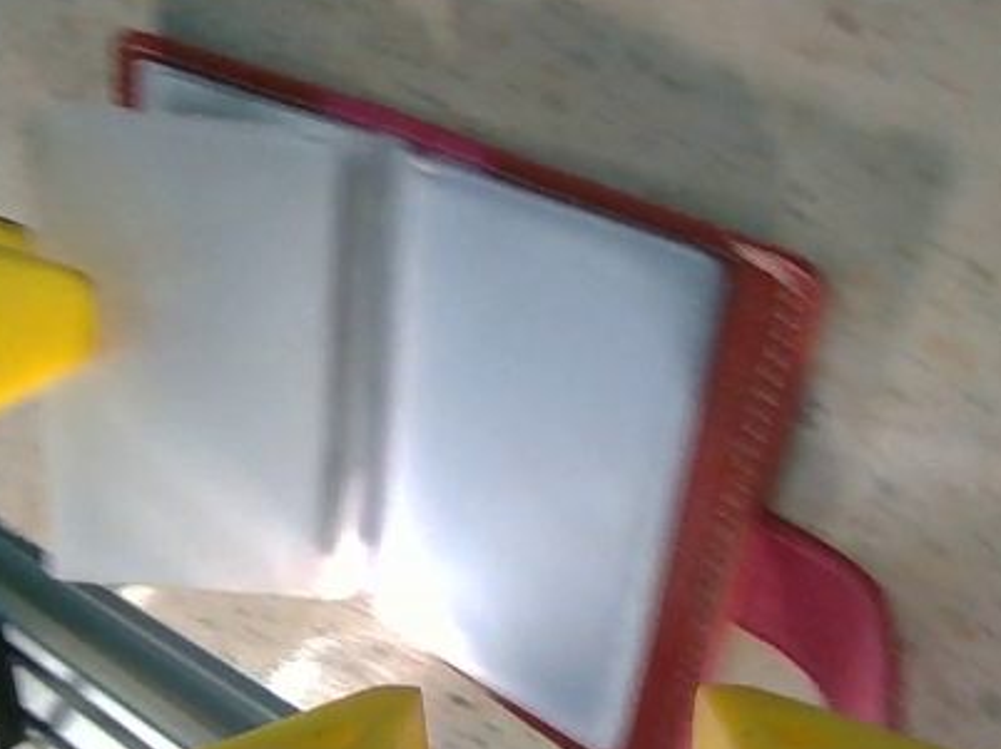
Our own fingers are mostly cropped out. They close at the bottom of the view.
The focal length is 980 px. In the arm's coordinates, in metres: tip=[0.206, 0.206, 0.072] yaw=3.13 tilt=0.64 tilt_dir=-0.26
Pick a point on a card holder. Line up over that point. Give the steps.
Card holder: pixel (753, 414)
Where the gripper would land: (816, 497)
Offset right in the image ≈ -0.008 m
Offset up in the image ≈ 0.013 m
Image right, in the arm's axes = (cos(yaw), sin(yaw)) = (cos(3.13), sin(3.13)) = (-1.000, 0.012)
Image up, in the arm's axes = (-sin(yaw), cos(yaw)) = (-0.012, -1.000)
Move = offset right * image right + offset up * image up = -0.008 * (-1.000, 0.012) + 0.013 * (-0.012, -1.000) = (0.008, -0.013) m
Target = tip + move = (0.206, 0.206) + (0.008, -0.013) = (0.214, 0.193) m
Distance to move = sqrt(0.008^2 + (-0.013)^2) = 0.015 m
Lined up already (within 0.02 m)? 0.015 < 0.02, so yes
